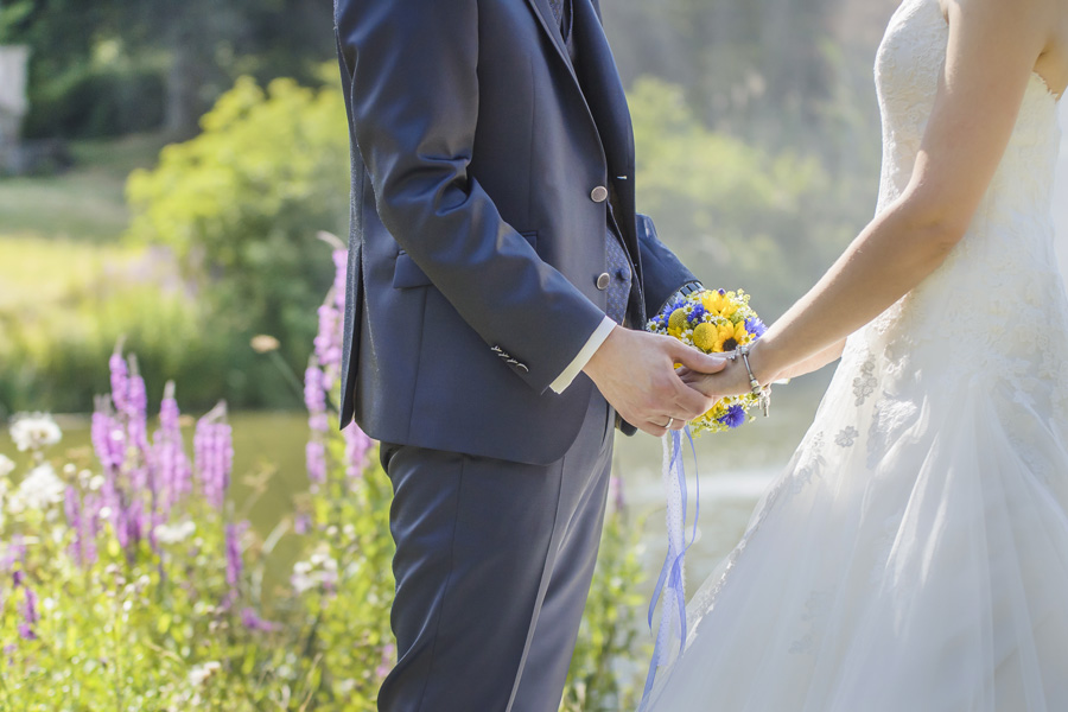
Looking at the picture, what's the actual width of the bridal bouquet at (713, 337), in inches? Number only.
5.8

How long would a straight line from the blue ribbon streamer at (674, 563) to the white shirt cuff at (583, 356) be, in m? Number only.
0.292

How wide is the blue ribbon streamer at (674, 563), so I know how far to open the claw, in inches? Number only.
0.8

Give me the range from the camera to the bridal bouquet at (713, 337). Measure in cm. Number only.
159.6

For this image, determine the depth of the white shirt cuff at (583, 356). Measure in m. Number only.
1.487

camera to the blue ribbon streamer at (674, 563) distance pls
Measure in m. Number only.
1.649

